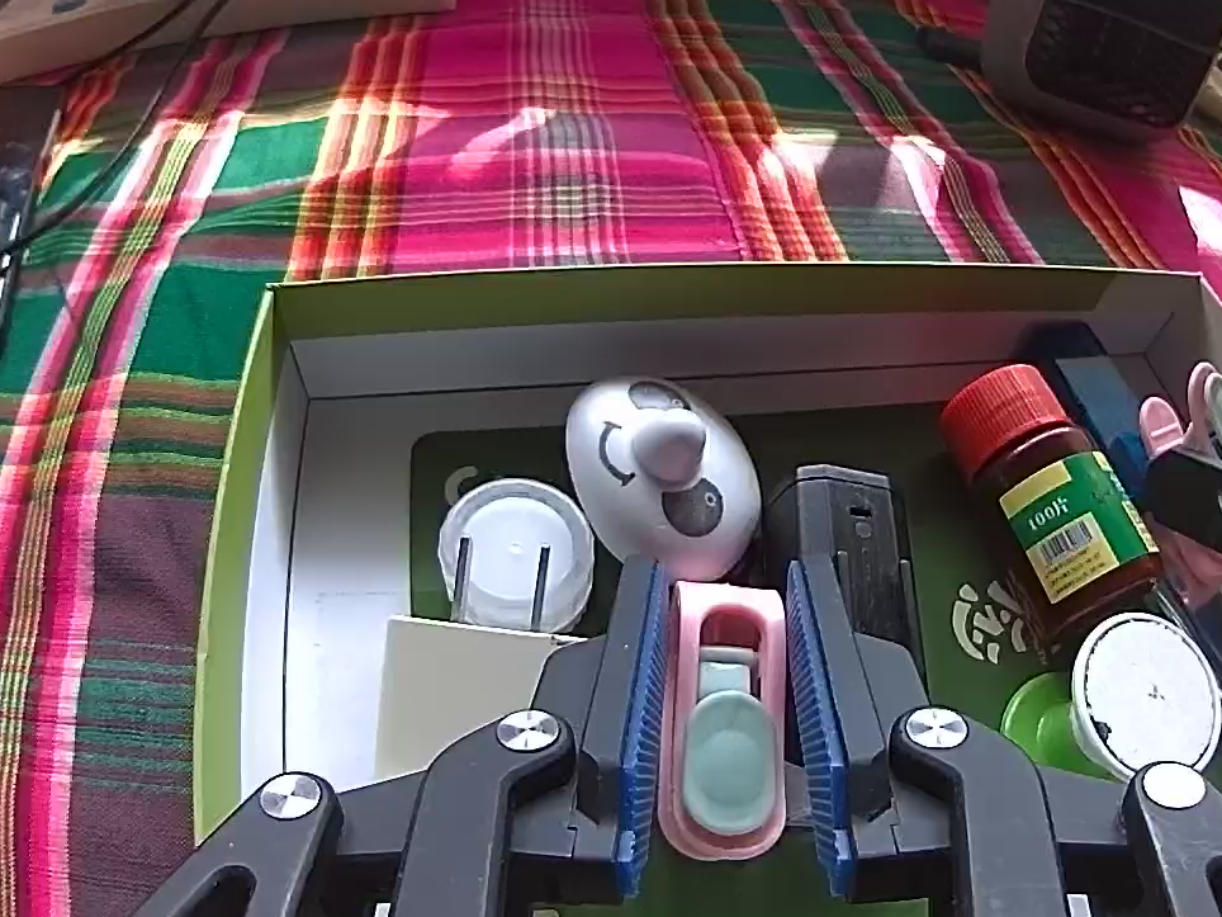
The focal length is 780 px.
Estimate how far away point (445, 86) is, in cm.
25.8
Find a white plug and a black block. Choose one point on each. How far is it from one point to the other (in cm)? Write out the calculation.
White plug: at (514, 551), depth ~ 12.9 cm
Black block: at (843, 532), depth ~ 14.0 cm
Offset in the image plane ~ 5.8 cm
Depth offset = 14.0 - 12.9 = 1.1 cm
Total distance = sqrt(offset in the image plane**2 + depth offset**2) = sqrt(5.8**2 + 1.1**2) = 5.9 cm
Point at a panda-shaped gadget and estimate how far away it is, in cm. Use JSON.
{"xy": [659, 468], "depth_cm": 14.0}
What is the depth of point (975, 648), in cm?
15.1
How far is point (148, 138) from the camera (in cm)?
21.7
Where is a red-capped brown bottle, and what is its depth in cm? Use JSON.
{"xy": [1059, 506], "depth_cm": 14.3}
